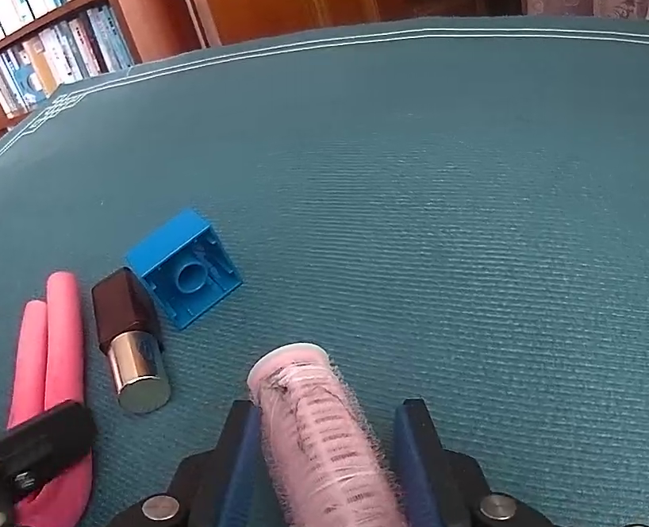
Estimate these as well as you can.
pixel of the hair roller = (336, 491)
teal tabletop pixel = (570, 277)
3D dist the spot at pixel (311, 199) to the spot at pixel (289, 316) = 6.6 cm
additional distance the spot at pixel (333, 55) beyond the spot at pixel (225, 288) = 16.0 cm
